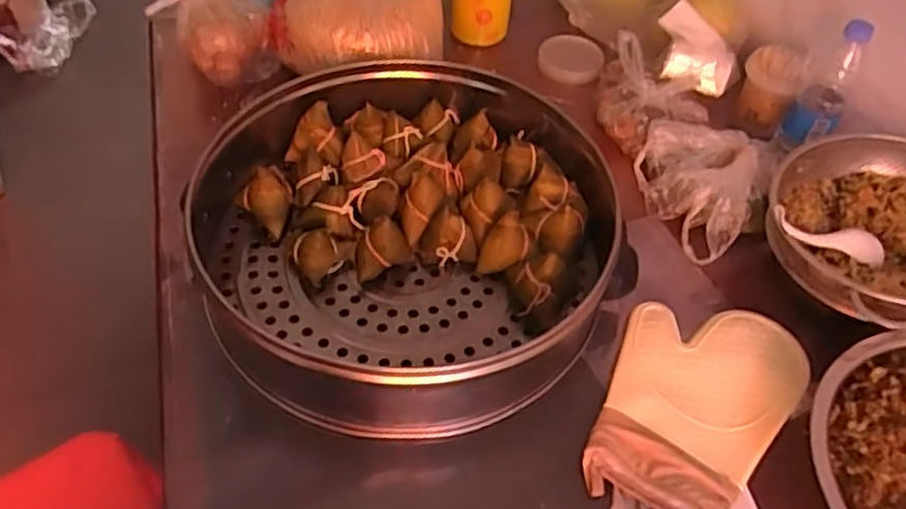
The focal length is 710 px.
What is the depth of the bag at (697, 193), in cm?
90.2
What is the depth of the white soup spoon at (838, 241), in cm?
78.1
